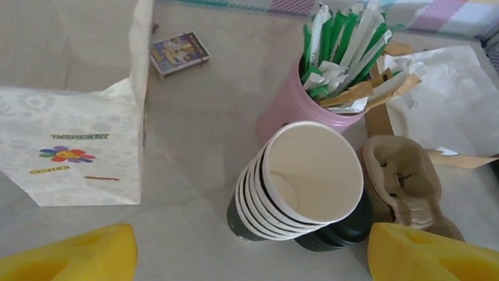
right or left: where does the white paper bag at x=67, y=137 have to go to get to the pink cup?
Answer: Right.
If the pink cup is the reference, is the white paper bag at x=67, y=137 farther from the camera or closer?
Answer: Closer.
